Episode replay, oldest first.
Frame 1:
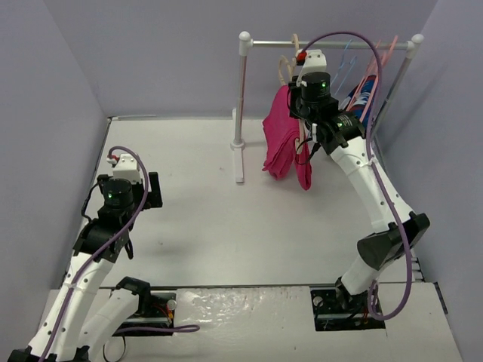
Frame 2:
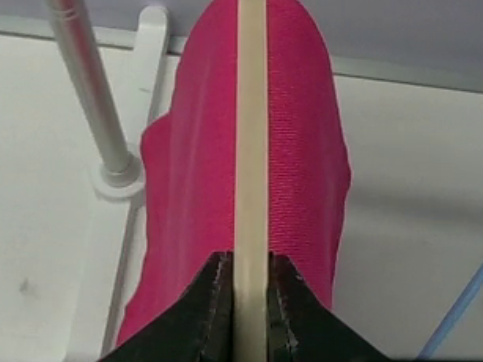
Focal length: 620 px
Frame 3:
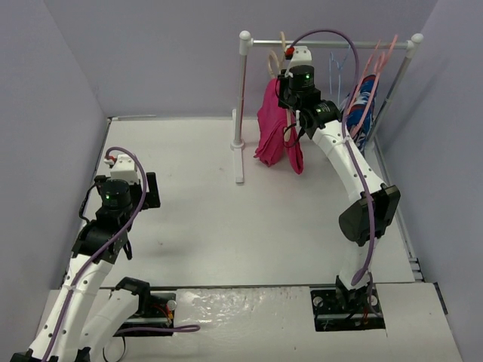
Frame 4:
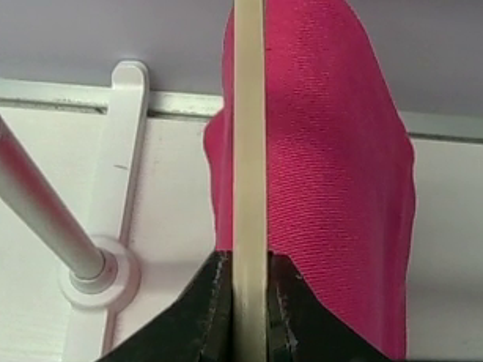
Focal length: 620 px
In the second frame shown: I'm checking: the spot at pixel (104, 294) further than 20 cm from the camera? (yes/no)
yes
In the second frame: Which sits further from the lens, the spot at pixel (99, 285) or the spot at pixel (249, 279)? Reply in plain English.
The spot at pixel (99, 285), it's more distant.
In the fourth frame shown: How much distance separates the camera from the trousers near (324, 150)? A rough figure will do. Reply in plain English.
Looks like 23 cm.
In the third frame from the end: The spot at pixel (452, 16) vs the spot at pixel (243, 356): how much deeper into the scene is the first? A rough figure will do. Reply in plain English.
Around 47 cm, I think.
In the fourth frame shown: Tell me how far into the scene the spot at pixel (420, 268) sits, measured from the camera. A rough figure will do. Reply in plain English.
Somewhere near 49 cm.
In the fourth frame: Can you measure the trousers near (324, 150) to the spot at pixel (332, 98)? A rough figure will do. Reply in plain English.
The distance is about 2 cm.
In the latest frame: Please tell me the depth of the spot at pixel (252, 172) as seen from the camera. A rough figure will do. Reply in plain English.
About 13 cm from the camera.
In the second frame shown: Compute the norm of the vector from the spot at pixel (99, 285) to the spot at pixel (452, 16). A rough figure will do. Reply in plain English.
My estimate is 41 cm.
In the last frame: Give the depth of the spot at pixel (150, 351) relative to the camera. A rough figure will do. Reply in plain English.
Close to 9 cm.
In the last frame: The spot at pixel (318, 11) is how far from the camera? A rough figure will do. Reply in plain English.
It's roughly 26 cm from the lens.
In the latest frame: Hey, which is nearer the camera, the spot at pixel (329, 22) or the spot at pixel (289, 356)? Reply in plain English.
The spot at pixel (289, 356) is nearer.
